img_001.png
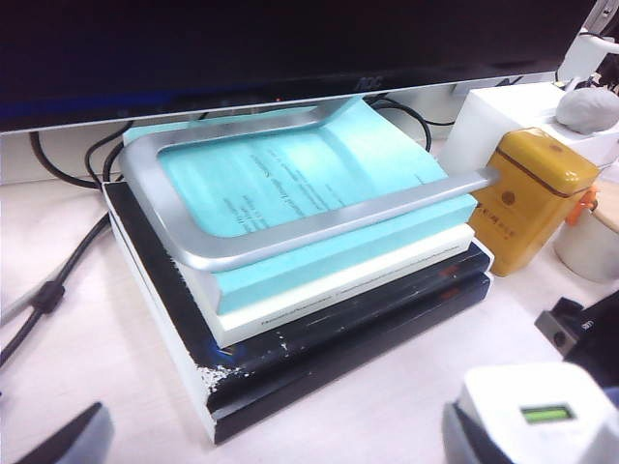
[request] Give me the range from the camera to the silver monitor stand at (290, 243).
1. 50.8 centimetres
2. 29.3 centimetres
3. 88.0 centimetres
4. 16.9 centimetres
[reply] 2.
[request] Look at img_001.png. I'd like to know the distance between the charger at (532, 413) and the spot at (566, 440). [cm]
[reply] 0.8 centimetres.
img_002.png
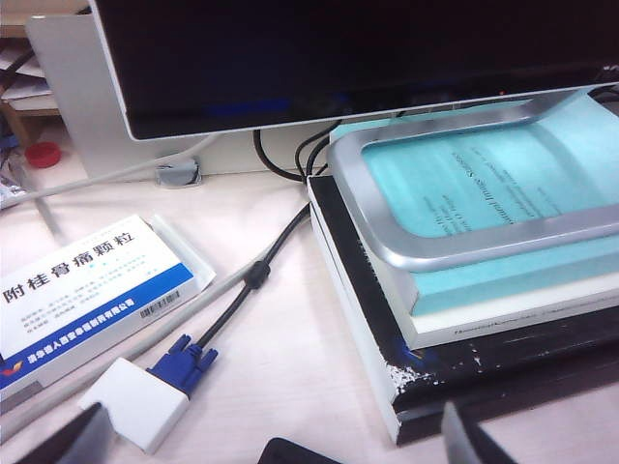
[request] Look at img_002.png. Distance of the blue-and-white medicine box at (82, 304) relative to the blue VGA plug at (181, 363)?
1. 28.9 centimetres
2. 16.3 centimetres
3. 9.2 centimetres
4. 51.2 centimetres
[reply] 3.
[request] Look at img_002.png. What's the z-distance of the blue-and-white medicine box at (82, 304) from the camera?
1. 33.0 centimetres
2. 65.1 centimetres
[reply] 1.
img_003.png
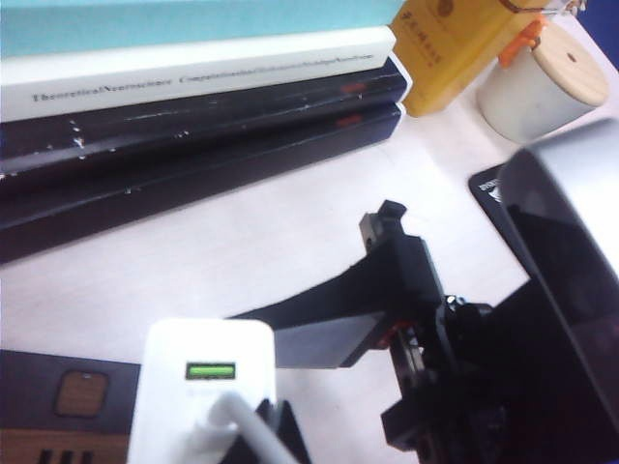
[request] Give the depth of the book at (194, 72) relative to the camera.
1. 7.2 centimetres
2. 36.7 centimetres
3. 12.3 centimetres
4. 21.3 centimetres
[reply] 4.
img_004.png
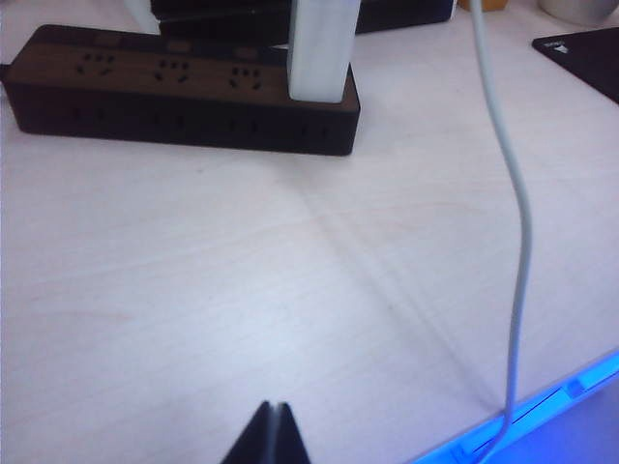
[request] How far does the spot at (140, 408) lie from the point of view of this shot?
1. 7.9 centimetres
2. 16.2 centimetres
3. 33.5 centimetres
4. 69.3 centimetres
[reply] 2.
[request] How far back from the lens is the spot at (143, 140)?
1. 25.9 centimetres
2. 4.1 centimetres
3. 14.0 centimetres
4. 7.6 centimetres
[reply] 1.
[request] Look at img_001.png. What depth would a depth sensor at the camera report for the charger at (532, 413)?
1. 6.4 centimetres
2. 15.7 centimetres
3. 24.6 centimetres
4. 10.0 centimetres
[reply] 4.
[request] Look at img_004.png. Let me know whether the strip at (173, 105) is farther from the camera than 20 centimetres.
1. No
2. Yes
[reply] 2.
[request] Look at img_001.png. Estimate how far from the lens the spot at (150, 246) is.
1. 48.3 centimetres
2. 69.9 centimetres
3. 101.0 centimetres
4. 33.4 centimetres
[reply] 4.
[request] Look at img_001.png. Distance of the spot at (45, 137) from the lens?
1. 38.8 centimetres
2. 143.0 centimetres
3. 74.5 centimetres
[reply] 1.
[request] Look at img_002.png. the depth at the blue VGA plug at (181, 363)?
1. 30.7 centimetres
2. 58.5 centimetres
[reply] 1.
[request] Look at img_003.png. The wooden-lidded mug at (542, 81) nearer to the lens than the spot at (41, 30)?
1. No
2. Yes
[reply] 1.
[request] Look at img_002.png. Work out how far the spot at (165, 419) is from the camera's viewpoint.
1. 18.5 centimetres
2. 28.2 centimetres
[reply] 2.
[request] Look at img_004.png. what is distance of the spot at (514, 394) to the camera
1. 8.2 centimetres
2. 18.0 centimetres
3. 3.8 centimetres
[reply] 2.
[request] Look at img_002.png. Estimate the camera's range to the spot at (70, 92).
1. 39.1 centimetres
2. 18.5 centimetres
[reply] 1.
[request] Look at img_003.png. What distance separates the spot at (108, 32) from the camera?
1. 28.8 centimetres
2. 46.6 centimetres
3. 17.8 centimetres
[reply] 3.
